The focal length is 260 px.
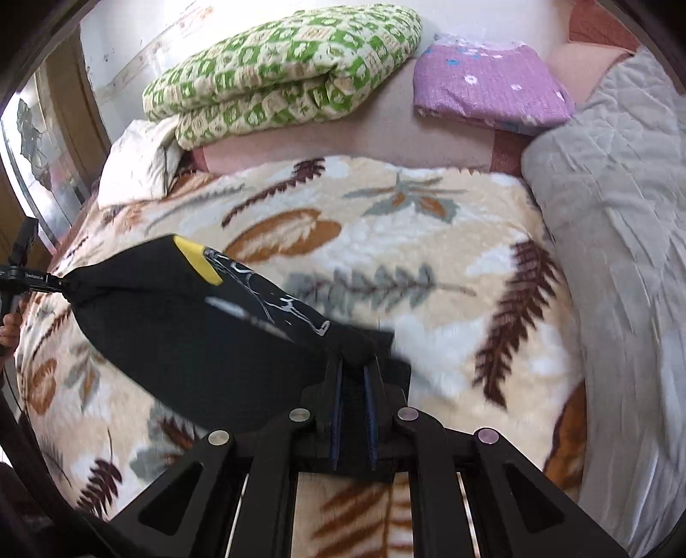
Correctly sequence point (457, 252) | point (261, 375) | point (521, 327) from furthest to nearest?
point (457, 252) > point (521, 327) > point (261, 375)

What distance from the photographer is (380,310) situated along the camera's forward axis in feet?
0.741

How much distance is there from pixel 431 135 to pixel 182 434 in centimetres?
50.9

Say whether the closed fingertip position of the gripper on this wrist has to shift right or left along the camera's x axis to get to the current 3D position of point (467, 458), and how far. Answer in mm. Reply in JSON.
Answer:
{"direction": "right", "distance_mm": 34}

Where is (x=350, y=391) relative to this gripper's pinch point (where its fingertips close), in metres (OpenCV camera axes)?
(-0.001, 0.020, 0.017)

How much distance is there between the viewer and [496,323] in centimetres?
20.3

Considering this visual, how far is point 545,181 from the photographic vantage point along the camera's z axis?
244 mm

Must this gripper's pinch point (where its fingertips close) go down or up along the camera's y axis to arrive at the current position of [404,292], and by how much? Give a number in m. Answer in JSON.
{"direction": "up", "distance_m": 0.038}

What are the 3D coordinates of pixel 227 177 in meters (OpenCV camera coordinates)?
(-0.274, -0.263, 0.502)

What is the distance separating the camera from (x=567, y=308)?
7.69 inches

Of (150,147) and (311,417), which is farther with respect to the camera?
(150,147)

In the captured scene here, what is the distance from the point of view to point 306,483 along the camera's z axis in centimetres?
14.2

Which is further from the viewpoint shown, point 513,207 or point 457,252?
point 513,207

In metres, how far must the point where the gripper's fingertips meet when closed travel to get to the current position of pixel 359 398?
0.026

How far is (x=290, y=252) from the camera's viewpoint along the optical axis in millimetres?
293

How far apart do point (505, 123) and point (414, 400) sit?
1.306 feet

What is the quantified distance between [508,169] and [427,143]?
0.487ft

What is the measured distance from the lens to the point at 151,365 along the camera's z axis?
186mm

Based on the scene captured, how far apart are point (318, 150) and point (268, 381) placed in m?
0.424

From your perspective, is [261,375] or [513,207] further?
[513,207]

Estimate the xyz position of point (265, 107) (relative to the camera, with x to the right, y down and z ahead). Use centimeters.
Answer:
(-14.0, -31.2, 34.1)

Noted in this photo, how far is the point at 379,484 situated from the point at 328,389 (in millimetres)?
105

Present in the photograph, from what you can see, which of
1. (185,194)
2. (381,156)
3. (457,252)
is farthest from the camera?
(185,194)

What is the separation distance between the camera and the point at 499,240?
0.262m

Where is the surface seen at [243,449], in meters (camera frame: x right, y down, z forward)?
(-0.032, 0.047, 0.065)

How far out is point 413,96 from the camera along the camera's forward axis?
326mm

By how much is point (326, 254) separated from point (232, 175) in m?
0.390
